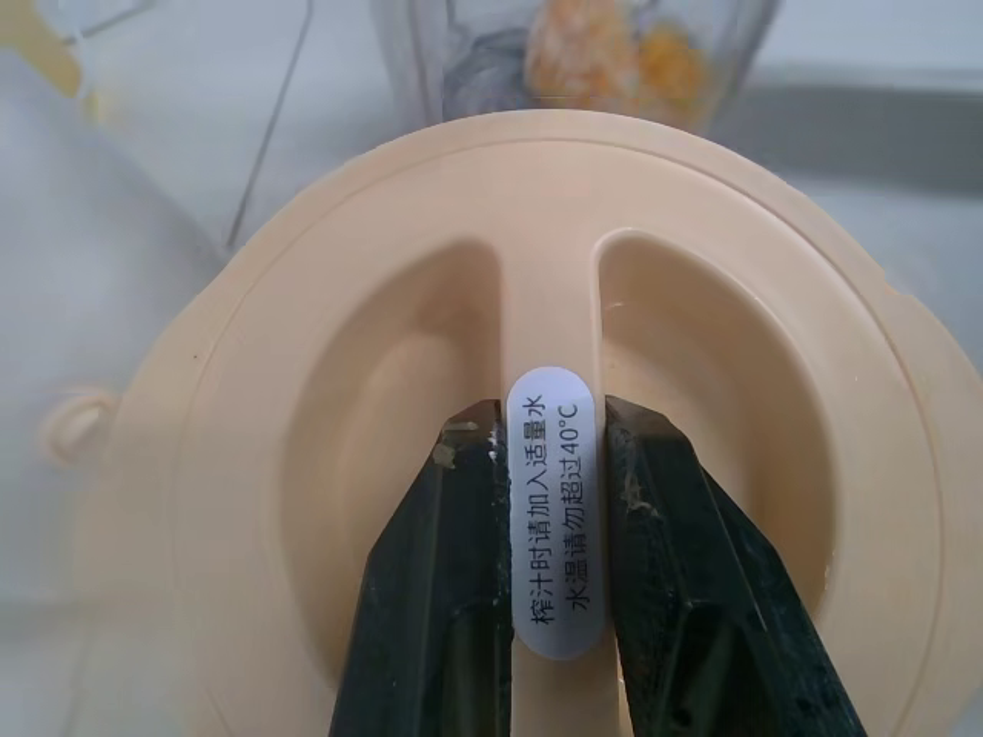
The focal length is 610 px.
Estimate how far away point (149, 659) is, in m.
0.09
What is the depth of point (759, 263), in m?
0.11
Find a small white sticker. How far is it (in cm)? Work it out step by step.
Position in the image: (558, 564)
Opposite edges: (548, 367), (561, 658)
Size in the image = sqrt((561 - 548)**2 + (658 - 367)**2) = 291 px
Actual size ~ 4.0 cm
Depth = focal length * actual size / size in the image = 610 * 4.0 / 291 = 8.4 cm
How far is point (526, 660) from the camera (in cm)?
8.0
